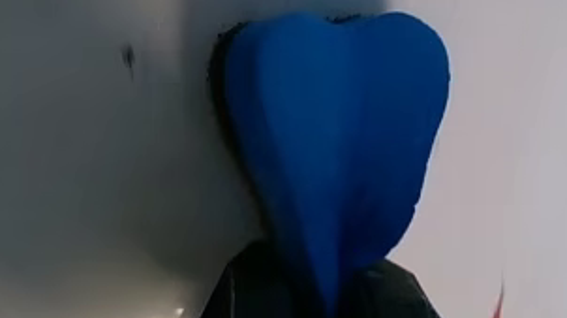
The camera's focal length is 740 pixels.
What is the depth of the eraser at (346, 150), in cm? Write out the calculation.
Actual span ≈ 3.3 cm
Edges: (252, 192), (446, 106)
Apparent span = √((446 - 252)² + (192 - 106)²) = 212 px
Depth = focal length · actual span / apparent span = 740 · 3.3 / 212 = 11.5 cm
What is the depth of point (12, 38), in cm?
9.8
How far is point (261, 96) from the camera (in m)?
0.100
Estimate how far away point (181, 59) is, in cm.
11.1
